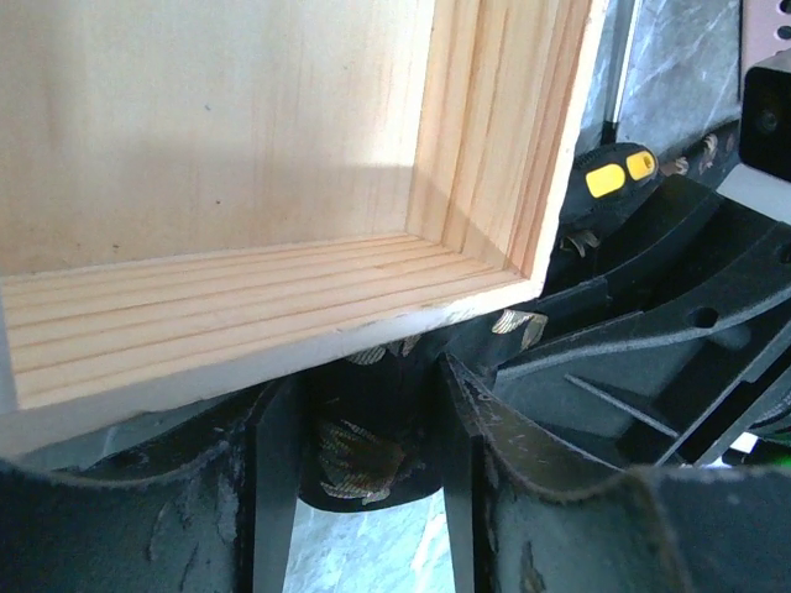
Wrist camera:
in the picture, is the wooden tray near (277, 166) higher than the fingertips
yes
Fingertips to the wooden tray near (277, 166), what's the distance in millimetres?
about 59 mm
